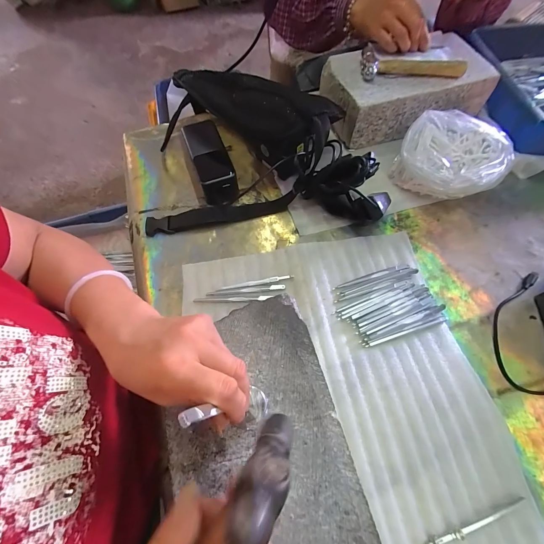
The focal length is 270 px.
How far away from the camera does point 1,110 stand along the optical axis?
1.519 meters

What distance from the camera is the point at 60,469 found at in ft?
0.604

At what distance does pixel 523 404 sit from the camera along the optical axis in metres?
0.296

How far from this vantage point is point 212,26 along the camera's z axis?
1759mm

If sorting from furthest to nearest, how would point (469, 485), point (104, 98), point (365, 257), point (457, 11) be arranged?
point (104, 98) → point (457, 11) → point (365, 257) → point (469, 485)

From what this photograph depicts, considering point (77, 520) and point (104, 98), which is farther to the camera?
point (104, 98)

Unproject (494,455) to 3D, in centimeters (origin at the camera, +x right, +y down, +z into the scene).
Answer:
(22.2, 18.3, 27.2)

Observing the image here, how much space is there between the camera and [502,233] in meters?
0.397

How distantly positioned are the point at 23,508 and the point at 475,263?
0.499 meters

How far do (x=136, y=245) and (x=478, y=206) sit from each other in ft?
1.699

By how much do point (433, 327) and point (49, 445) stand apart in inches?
14.96

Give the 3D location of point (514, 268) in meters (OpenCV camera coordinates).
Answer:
(0.329, -0.005, 0.370)

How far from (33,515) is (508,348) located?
0.455 metres

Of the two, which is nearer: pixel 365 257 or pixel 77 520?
pixel 77 520

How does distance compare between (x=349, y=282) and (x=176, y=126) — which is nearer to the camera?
(x=349, y=282)

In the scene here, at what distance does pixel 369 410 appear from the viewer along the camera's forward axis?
293 millimetres

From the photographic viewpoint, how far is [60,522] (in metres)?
0.171

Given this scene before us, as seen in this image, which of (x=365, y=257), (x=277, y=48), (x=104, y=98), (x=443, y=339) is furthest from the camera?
(x=104, y=98)

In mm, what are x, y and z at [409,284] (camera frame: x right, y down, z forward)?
(175, 16, 347)

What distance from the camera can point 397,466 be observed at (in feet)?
0.896

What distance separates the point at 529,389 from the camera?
0.990ft

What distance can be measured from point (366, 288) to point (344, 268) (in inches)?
1.53

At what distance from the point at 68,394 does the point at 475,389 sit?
0.388 m
